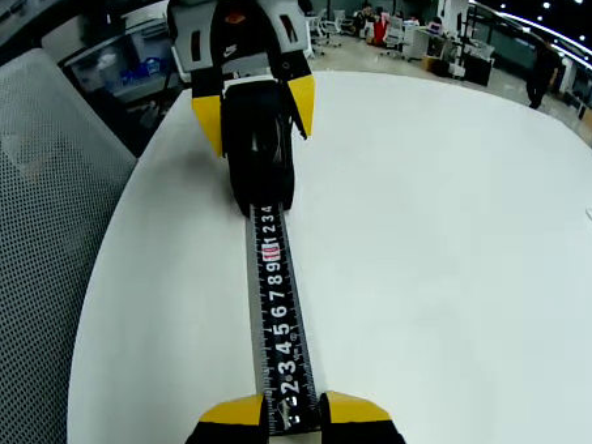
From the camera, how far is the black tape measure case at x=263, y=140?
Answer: 0.172 meters.
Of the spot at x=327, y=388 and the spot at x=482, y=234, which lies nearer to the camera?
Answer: The spot at x=327, y=388.
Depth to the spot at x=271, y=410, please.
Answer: 0.097 meters.
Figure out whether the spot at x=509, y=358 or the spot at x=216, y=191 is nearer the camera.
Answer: The spot at x=509, y=358.
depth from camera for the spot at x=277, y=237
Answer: 0.175 meters.
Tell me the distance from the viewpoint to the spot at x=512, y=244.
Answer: 0.184 meters.
